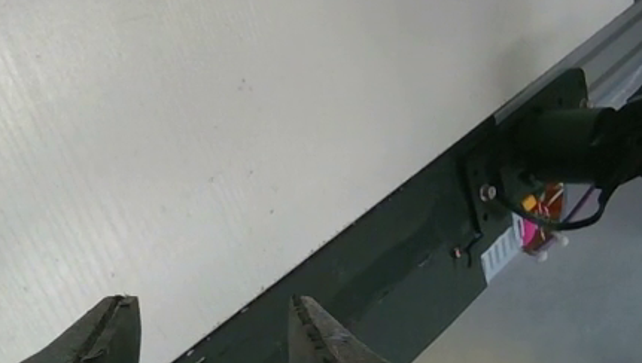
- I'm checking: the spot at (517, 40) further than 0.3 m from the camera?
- yes
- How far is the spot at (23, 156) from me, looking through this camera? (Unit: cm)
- The camera is separated from the spot at (23, 156) by 28.3 cm.
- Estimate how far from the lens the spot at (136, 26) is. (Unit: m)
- From the lens, the spot at (136, 26) is about 0.322 m away.
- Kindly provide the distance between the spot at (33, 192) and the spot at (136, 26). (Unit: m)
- The distance of the spot at (33, 192) from the spot at (136, 26) is about 0.099 m.
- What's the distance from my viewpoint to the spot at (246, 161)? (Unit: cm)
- The spot at (246, 161) has a depth from the camera of 37.7 cm.
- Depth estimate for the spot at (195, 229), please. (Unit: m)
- Looking through the camera, the spot at (195, 229) is about 0.354 m away.
